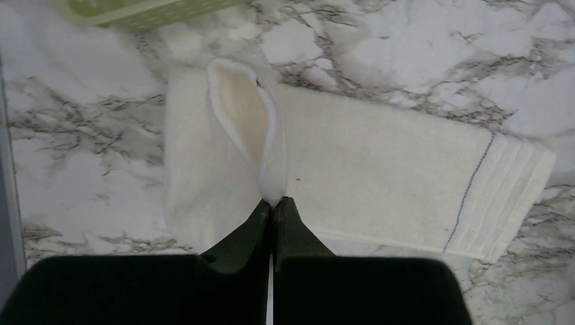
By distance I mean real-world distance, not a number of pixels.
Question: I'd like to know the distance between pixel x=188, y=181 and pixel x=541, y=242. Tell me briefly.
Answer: 0.423 metres

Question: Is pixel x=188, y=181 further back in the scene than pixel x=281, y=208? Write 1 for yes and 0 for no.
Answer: 1

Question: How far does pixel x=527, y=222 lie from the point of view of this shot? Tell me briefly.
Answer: Roughly 0.347 metres from the viewpoint.

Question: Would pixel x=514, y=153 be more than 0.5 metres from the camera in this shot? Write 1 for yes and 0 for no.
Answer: 0

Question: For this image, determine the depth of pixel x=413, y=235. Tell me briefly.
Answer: It's about 0.342 metres away.

